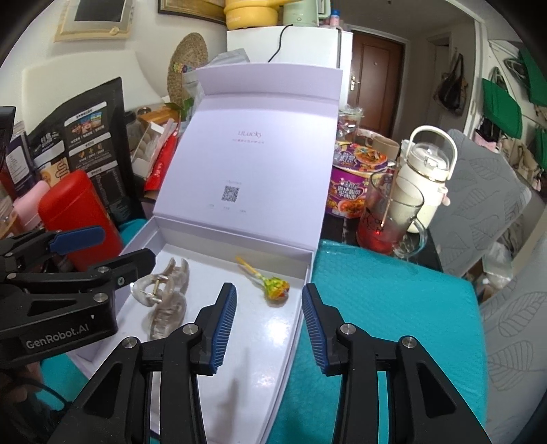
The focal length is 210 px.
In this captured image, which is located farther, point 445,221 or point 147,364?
point 445,221

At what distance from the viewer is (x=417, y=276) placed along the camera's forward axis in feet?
0.804

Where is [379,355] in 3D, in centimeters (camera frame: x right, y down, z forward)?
(4.4, 4.9, 6.6)

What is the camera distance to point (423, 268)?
252 mm

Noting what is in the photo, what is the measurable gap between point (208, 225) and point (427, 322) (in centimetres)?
30.6

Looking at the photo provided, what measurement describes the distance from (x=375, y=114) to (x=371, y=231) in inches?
143.43

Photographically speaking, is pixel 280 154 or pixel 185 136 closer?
pixel 280 154

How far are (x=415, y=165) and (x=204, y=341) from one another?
0.367 m

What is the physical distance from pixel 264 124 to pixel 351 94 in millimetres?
3578

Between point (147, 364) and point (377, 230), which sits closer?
point (147, 364)

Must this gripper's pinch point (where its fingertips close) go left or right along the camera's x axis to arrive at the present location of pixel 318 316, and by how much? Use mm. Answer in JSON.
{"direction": "right", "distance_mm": 22}

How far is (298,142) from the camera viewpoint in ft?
0.807

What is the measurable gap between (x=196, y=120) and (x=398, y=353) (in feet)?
1.158

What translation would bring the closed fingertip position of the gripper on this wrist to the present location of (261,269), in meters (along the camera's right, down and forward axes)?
(-0.010, 0.010, 0.135)

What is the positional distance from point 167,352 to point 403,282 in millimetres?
288

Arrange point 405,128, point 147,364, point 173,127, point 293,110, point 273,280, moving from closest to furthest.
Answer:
point 147,364, point 273,280, point 293,110, point 173,127, point 405,128

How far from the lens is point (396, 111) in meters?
2.564

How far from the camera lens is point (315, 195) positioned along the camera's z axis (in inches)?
9.05

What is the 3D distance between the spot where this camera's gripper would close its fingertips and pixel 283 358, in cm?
10.8

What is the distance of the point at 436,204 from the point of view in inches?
11.00

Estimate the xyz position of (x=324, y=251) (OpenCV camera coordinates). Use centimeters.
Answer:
(7.8, 2.6, 28.9)

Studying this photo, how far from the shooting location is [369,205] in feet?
0.865

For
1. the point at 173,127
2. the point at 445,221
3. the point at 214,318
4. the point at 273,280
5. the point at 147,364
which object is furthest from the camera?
the point at 445,221

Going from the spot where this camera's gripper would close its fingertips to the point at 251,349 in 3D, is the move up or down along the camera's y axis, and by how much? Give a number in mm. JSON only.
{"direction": "down", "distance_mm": 84}

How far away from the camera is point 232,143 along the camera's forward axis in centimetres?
26.0

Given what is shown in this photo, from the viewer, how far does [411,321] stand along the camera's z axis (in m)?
0.201

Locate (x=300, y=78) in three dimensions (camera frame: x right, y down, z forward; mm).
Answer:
(44, -218, 236)
